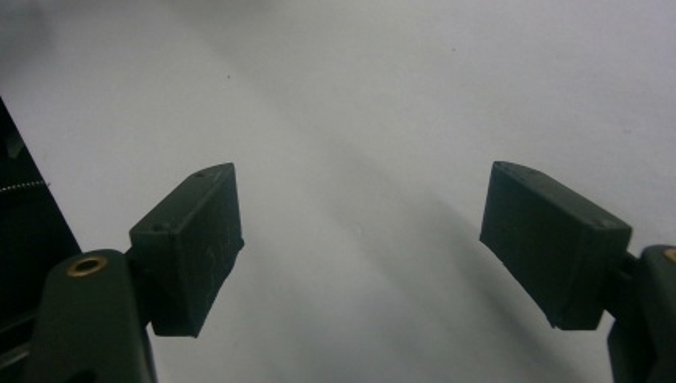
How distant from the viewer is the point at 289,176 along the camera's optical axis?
152 mm

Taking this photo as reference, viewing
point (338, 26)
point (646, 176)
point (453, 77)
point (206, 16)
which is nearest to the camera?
point (646, 176)

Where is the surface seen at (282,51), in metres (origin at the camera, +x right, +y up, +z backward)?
(-0.028, 0.071, -0.176)

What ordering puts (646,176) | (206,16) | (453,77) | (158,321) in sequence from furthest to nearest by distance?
(206,16) > (453,77) > (646,176) > (158,321)

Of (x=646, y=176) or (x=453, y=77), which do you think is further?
(x=453, y=77)

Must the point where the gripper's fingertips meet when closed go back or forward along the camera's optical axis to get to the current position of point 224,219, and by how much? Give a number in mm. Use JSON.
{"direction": "back", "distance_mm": 18}

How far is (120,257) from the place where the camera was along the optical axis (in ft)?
0.234

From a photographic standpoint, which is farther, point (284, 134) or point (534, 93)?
point (284, 134)

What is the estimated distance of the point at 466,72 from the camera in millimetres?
145

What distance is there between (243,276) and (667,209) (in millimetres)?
150

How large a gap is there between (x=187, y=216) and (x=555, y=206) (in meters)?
0.078

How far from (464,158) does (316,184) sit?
6.0 centimetres

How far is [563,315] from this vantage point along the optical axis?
0.069 meters

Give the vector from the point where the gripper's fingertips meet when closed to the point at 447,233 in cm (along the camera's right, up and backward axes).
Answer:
(3.1, -0.9, -1.3)

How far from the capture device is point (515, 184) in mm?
84

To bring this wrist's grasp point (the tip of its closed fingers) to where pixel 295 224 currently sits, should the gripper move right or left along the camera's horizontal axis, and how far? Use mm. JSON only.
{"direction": "left", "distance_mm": 26}

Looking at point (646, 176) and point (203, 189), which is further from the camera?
point (646, 176)

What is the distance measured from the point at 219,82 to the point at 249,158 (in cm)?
5.2

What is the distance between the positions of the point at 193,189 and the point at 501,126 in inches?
4.42

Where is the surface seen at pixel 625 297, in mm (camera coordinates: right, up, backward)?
(52, -19, -62)

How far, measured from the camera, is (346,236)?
13.6 centimetres

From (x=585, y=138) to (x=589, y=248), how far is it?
79mm

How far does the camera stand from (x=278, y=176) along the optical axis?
15.3cm

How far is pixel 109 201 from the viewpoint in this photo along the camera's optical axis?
0.574 ft

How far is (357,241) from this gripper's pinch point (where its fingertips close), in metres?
0.025

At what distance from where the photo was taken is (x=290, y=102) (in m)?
0.165

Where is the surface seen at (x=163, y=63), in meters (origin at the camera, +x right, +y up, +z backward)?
(-0.101, 0.074, -0.199)
